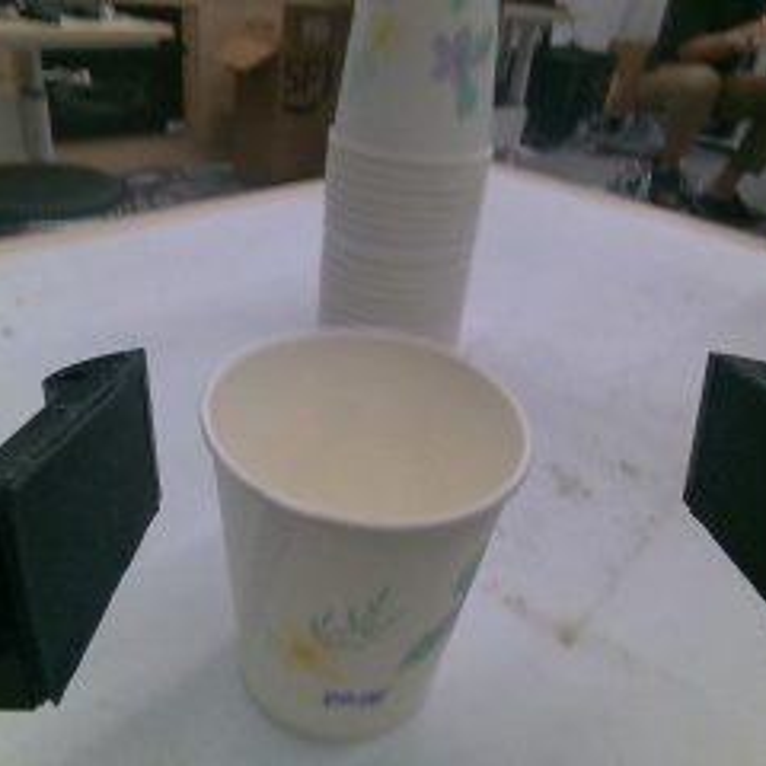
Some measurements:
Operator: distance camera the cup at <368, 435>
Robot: 0.170 m
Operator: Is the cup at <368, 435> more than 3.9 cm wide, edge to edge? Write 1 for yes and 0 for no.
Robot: 1
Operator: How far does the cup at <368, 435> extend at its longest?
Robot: 0.096 m
